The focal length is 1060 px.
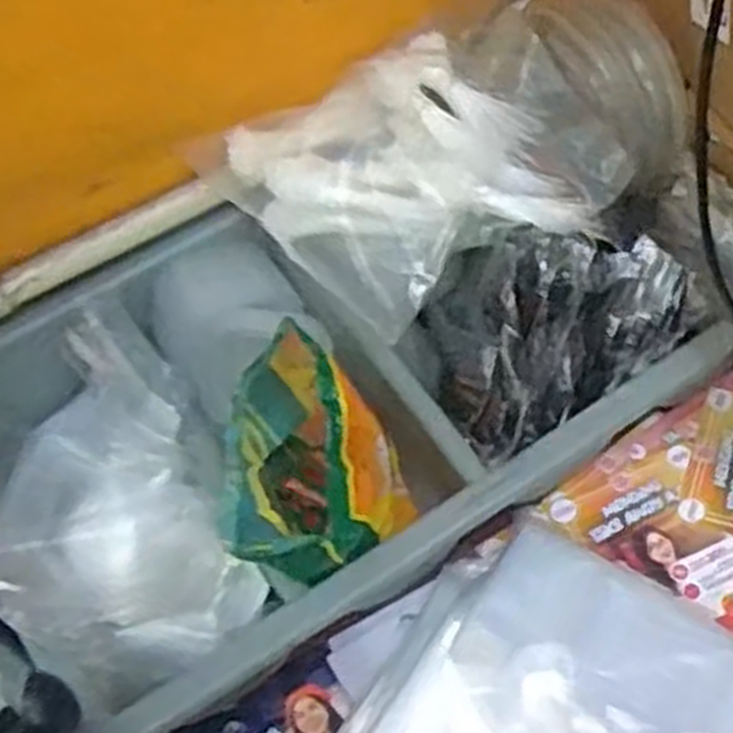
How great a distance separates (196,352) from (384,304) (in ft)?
0.49

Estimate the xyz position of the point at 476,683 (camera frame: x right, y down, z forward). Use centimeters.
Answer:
(6.0, 17.2, 56.2)

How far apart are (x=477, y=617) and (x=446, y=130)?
0.30 m

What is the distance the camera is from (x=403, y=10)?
0.72 metres

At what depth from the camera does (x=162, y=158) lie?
68.8 centimetres

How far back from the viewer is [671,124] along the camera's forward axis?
2.110 feet

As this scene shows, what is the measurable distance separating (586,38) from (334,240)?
0.632ft

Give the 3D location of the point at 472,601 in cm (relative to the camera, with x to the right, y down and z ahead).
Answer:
(6.1, 13.5, 60.0)

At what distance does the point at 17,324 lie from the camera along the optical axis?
0.69 m

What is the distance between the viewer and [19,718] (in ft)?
1.66

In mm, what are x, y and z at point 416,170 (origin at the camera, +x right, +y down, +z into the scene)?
(33, -117, 662)

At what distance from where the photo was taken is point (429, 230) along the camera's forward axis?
640 mm

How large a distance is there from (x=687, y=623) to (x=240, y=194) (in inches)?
14.65

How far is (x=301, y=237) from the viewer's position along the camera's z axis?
2.168 feet

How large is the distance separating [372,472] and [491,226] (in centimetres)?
17.0

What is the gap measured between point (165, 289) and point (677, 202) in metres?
0.33

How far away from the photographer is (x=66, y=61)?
625 mm

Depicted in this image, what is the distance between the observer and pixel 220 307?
28.37 inches
